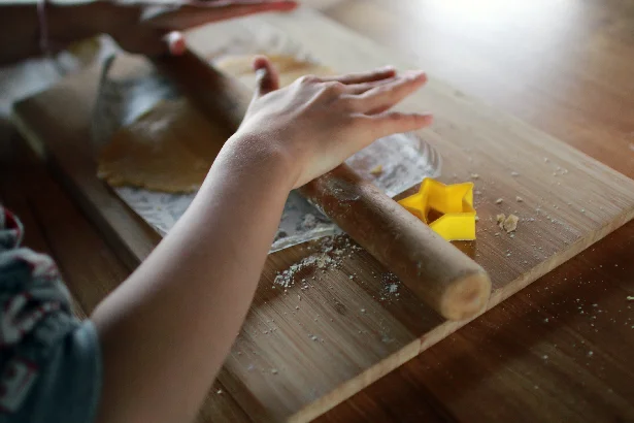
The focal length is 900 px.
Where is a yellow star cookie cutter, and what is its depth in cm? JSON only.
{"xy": [445, 207], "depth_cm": 68.2}
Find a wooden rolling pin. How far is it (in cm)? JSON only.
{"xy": [356, 206], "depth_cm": 64.2}
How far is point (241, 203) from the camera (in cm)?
56.8
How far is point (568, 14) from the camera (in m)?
0.985
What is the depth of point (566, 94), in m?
0.840
